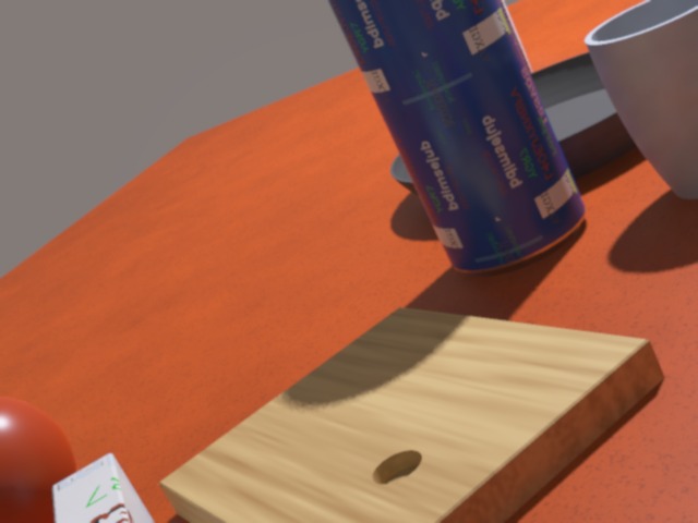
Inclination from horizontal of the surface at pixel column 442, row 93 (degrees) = 90
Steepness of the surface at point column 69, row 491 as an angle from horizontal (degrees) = 0
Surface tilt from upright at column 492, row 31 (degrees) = 0
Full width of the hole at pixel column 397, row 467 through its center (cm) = 1.3
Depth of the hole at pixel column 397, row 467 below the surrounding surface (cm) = 0.5
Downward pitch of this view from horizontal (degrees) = 17
